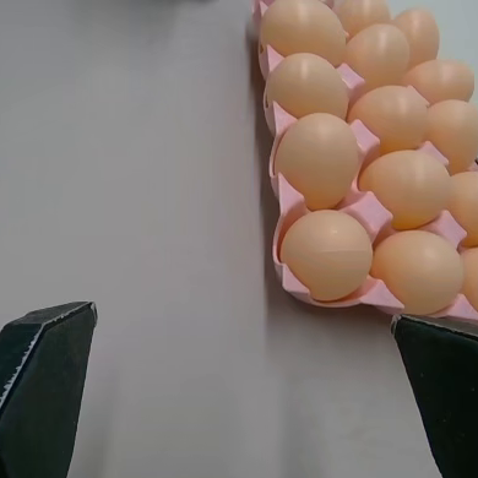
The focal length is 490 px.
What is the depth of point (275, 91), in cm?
24.2
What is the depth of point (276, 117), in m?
0.236
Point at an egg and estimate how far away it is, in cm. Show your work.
Location: (326, 245)
Opposite edges: (300, 218), (358, 287)
Size in the image = √((358 − 300)² + (287 − 218)²) = 90 px
Real size ≈ 3.7 cm
Depth = focal length × real size ÷ size in the image = 490 × 3.7 ÷ 90 = 20.1 cm
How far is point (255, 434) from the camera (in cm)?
18.4
